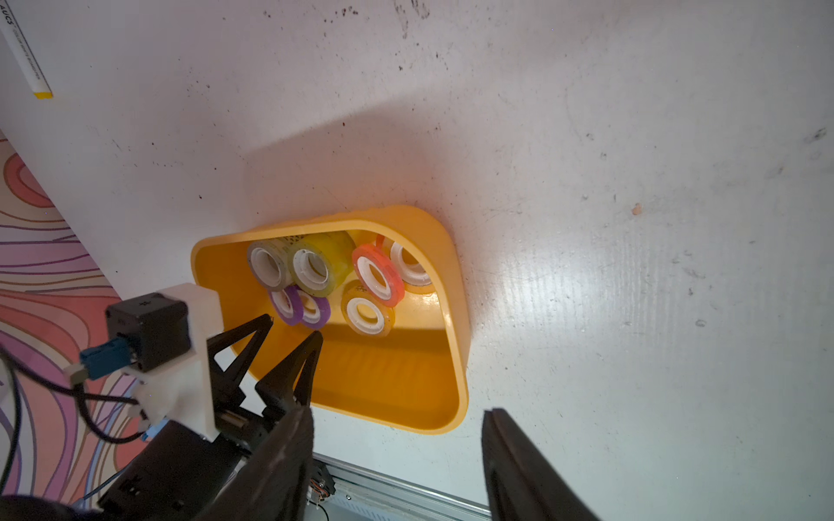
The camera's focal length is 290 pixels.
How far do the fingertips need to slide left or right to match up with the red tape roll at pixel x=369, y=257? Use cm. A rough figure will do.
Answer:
3 cm left.
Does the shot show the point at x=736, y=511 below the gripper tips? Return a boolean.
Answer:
True.
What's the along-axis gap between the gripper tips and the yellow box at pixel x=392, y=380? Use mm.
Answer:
Roughly 132 mm.
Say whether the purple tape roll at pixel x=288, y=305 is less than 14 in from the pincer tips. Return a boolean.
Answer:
True
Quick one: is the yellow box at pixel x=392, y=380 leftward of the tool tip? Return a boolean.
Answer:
True
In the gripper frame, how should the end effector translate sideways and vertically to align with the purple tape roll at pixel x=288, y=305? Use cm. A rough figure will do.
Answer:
12 cm left, 8 cm down.
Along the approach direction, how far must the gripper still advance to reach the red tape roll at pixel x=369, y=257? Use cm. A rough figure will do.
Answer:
Roughly 14 cm.
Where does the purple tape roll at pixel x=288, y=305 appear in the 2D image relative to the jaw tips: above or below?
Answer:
Above.
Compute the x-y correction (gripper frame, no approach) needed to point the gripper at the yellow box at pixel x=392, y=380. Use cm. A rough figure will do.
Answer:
1 cm left, 12 cm down.
